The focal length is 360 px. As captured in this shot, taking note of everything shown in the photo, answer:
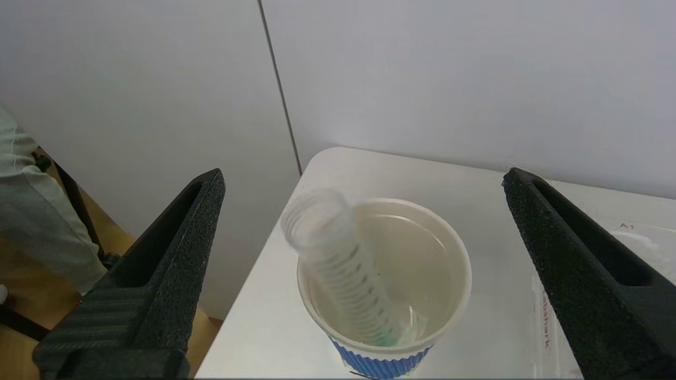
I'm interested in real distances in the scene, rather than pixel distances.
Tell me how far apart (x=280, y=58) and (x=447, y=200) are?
198mm

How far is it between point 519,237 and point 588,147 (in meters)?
0.09

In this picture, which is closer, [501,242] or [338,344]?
[338,344]

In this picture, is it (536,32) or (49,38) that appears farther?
(49,38)

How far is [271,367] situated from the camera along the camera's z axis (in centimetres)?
23.9

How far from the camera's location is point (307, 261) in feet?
0.61

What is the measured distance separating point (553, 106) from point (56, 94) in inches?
22.01

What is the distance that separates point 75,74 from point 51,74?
0.129ft

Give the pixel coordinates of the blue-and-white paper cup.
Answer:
[385,280]

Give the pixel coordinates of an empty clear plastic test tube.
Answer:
(339,264)

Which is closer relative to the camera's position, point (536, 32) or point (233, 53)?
point (536, 32)

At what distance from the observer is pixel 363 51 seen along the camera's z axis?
285 millimetres

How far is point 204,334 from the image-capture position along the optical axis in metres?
1.09

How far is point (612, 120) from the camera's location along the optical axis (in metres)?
0.26

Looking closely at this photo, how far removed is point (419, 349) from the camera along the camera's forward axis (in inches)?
5.96

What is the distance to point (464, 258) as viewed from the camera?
0.16 metres

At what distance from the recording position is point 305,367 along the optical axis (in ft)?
0.78

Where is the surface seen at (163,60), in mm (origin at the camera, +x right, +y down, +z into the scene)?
(-176, -132, 355)

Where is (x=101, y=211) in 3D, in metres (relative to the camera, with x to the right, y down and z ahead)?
(-0.903, 0.082, 1.338)
